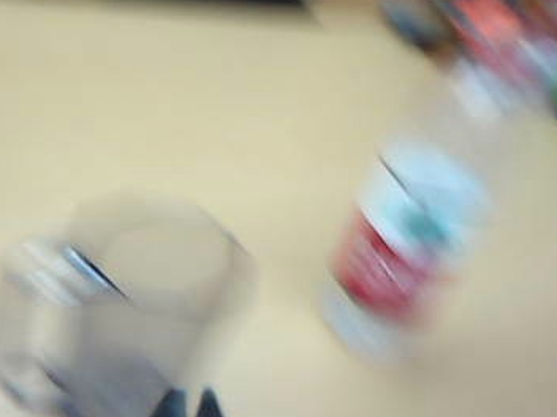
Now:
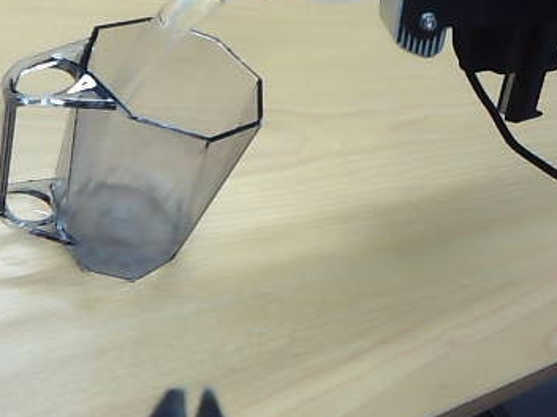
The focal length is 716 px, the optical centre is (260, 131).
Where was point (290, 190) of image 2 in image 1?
[291, 345]
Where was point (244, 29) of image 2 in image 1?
[239, 192]
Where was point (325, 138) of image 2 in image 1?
[322, 289]
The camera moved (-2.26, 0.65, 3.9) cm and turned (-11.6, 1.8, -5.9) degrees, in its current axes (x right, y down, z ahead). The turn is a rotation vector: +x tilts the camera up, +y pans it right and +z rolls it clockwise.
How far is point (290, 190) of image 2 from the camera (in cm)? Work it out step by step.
In image 1: (291, 345)
Lens distortion: small
With the camera's turn undone = (291, 345) rotated by (11.6, -1.8, 5.9) degrees = (254, 195)
Shift in x = 254 − 290 = -36 px
Pixels from centre = 254 − 260 = -6 px
Depth = (focal length × move right − pixels from centre × move ahead) / shift = (716 × (-2.26) − (-6) × 3.9) / (-36) = (-1618.16 − (-23.4)) / (-36) = -1594.76 / (-36) = 44.3 cm
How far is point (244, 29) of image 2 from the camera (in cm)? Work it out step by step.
In image 1: (239, 192)
Lens distortion: small
With the camera's turn undone = (239, 192) rotated by (11.6, -1.8, 5.9) degrees = (218, 43)
Shift in x = 218 − 244 = -26 px
Pixels from centre = 218 − 260 = -42 px
Depth = (focal length × move right − pixels from centre × move ahead) / shift = (716 × (-2.26) − (-42) × 3.9) / (-26) = (-1618.16 − (-163.8)) / (-26) = -1454.36 / (-26) = 55.9 cm
